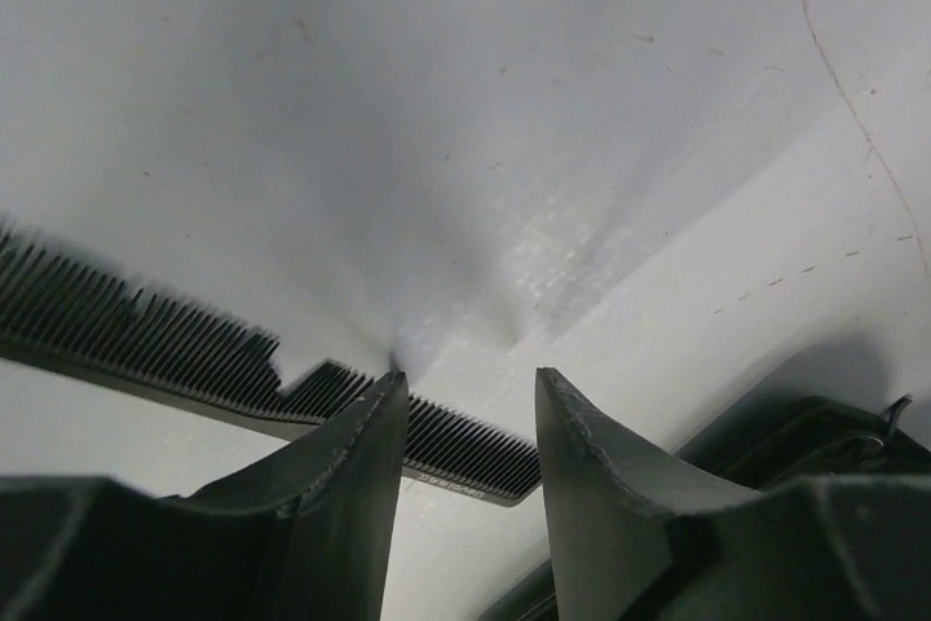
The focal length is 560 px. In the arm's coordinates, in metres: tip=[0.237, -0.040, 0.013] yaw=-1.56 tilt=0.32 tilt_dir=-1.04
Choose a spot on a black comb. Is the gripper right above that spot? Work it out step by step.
Black comb: pixel (25, 300)
Spot straight below the gripper: (460, 364)
Offset right in the picture ≈ -0.087 m
Offset up in the picture ≈ 0.044 m
Picture right, in the arm's axes = (cos(yaw), sin(yaw)) = (cos(-1.56), sin(-1.56)) = (0.011, -1.000)
Picture up, in the arm's axes = (-sin(yaw), cos(yaw)) = (1.000, 0.011)
Move = offset right × picture right + offset up × picture up = -0.087 × (0.011, -1.000) + 0.044 × (1.000, 0.011) = (0.043, 0.087) m
Goal = tip + move = (0.237, -0.040) + (0.043, 0.087) = (0.280, 0.047) m
Length of the move = √(0.043² + 0.087²) = 0.097 m
Lined up (within 0.02 m)? 0.097 ≥ 0.02, so no
